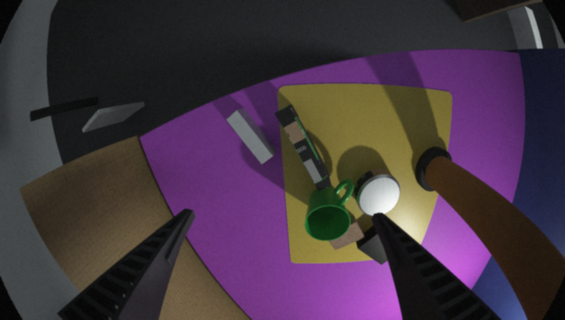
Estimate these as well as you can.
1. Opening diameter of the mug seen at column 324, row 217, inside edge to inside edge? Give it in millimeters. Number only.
70
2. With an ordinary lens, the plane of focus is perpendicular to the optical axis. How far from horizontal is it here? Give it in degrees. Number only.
21
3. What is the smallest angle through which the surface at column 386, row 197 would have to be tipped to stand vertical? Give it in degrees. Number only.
90
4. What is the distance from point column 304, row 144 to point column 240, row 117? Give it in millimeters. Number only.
108
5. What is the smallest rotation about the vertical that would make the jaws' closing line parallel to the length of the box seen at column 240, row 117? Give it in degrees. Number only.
51
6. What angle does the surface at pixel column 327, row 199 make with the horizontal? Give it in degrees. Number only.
85
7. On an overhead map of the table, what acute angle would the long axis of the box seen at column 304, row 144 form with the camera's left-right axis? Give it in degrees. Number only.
60
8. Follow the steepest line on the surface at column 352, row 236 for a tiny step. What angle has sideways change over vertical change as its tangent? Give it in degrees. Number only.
90
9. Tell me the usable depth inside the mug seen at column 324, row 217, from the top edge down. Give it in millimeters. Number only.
73
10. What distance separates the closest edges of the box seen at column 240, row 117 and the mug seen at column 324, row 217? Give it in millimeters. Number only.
99
